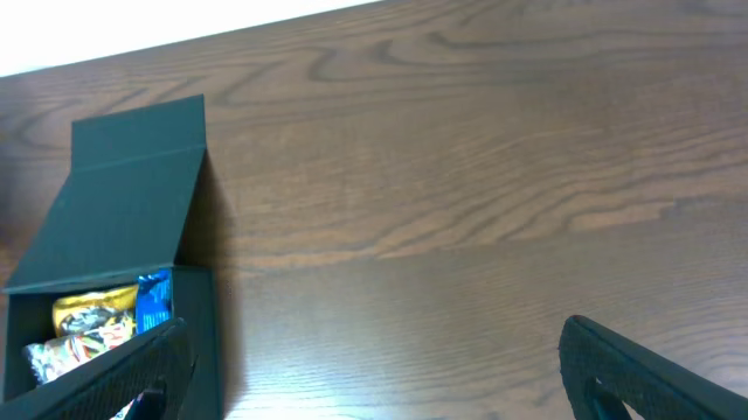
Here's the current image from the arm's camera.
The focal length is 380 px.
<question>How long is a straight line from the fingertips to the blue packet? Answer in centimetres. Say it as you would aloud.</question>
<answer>Thirty-nine centimetres</answer>
